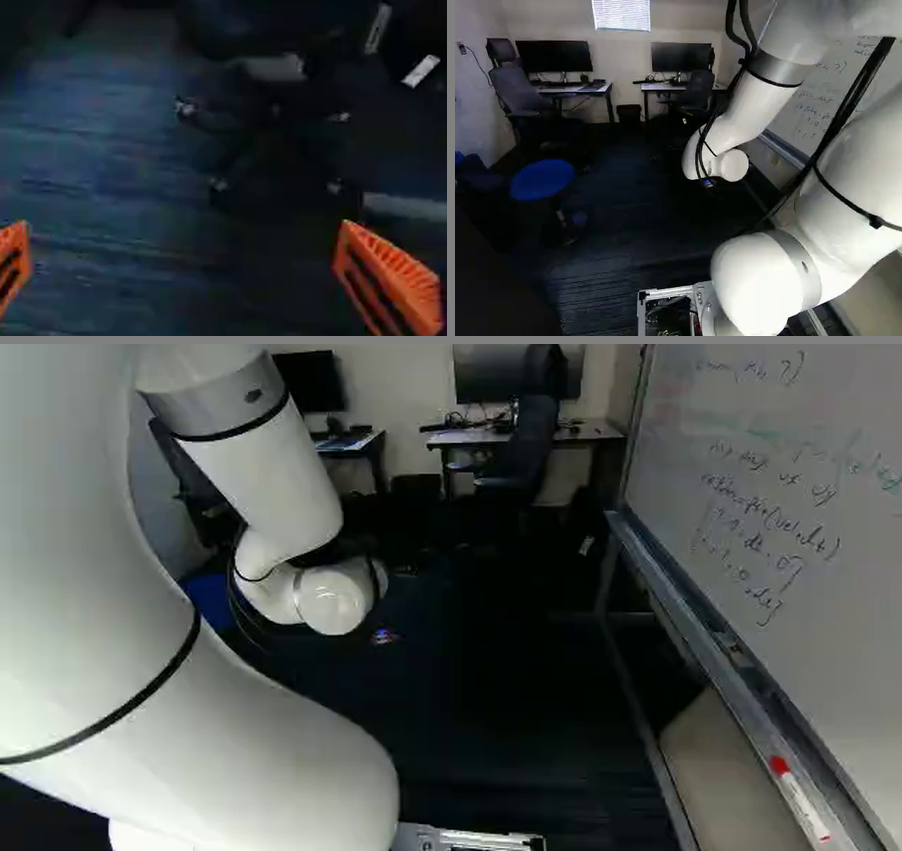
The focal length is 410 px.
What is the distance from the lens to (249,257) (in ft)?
3.745

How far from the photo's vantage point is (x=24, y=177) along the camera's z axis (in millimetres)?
1217

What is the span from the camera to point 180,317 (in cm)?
100.7

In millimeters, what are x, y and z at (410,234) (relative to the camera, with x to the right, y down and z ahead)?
(529, 186, 1267)

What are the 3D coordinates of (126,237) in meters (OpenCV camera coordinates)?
(-0.275, 0.192, 1.129)

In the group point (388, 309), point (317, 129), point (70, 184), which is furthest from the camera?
point (317, 129)

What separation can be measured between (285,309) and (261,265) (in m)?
0.126

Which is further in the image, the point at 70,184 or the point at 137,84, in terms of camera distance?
the point at 137,84

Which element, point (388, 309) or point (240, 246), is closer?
point (388, 309)

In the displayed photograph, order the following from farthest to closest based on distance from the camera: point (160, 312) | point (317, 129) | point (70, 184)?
1. point (317, 129)
2. point (70, 184)
3. point (160, 312)

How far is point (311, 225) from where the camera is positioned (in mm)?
1242

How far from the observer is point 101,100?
1507 mm

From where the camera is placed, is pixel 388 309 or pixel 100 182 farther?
pixel 100 182

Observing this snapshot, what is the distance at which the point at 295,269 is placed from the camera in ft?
3.729

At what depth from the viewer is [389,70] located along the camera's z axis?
74.03 inches

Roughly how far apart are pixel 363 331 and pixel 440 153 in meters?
0.790

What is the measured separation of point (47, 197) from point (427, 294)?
1.195 m

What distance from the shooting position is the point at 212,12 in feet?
3.200

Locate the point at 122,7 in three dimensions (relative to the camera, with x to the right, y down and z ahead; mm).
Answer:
(-525, -829, 2016)

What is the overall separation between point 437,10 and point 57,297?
5.823ft

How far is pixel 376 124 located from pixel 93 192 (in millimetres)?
1073

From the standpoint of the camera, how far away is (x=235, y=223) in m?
1.211

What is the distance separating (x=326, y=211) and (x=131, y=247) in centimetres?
58.9
